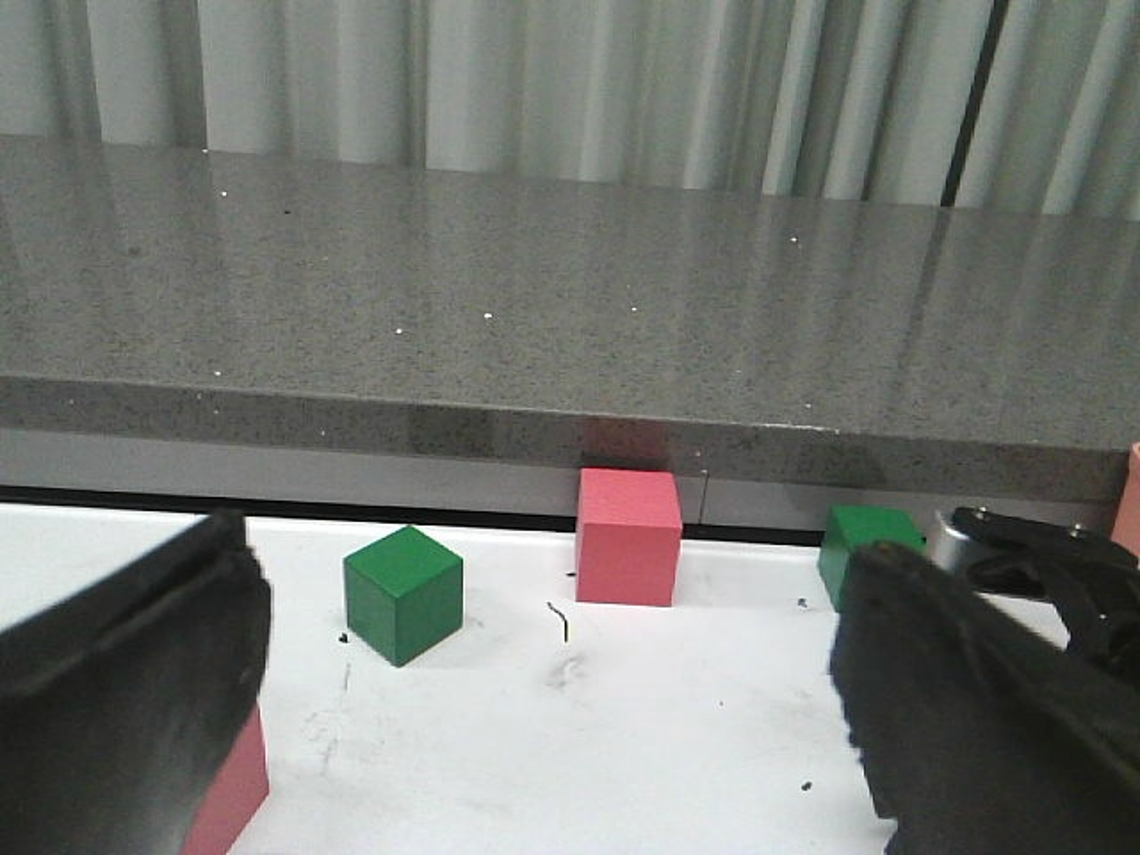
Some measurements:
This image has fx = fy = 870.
**Can you tell how far the green cube seen at [405, 594] is from the camera?**
0.46 meters

**Exceeds 0.17 meters in width: the green cube seen at [405, 594]?**
No

**Please tell me the depth of the pink cube seen at [627, 537] as seen from the camera.**
0.51 meters

**how far between the green cube seen at [405, 594] and the pink cube seen at [627, 537]**
0.13 meters

